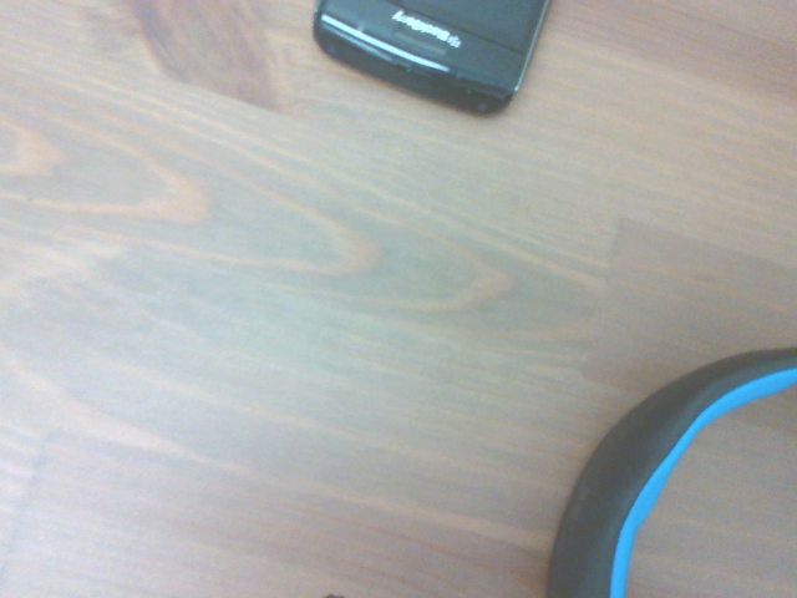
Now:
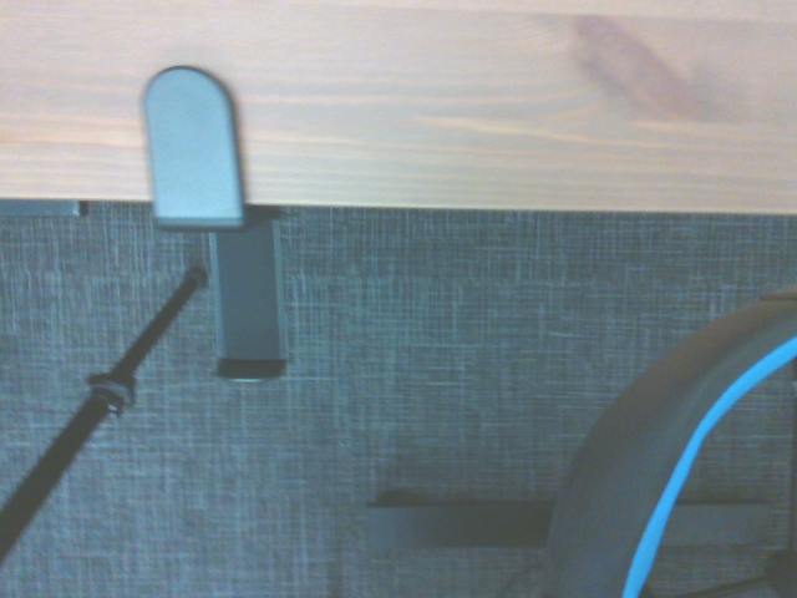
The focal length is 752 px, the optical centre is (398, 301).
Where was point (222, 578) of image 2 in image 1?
out of view
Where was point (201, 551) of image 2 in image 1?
out of view
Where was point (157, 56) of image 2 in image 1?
out of view
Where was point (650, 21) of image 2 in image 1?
out of view
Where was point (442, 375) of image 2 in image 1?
out of view
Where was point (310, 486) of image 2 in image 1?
out of view
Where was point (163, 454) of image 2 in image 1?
out of view
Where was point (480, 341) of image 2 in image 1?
out of view
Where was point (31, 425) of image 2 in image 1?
out of view
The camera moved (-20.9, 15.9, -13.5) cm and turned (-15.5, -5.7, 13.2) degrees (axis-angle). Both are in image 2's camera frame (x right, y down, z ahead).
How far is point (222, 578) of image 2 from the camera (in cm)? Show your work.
Match in image 1: out of view, so can't triangulate
Depth by eye: about 105.0 cm
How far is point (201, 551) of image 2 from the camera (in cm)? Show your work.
Match in image 1: out of view, so can't triangulate
Depth by eye: about 104.2 cm
